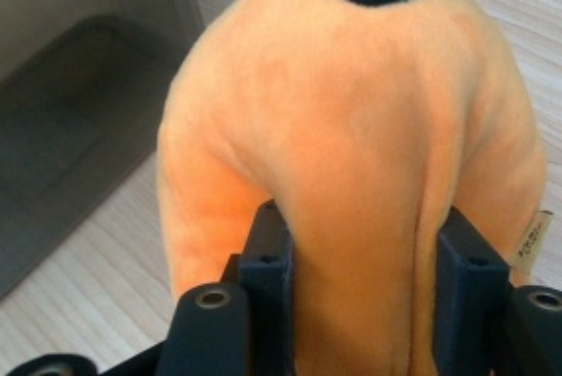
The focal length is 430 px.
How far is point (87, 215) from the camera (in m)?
0.211
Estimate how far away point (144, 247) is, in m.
0.199
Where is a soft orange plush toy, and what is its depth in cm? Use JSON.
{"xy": [348, 111], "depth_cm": 8.7}
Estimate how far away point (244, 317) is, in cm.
6.8
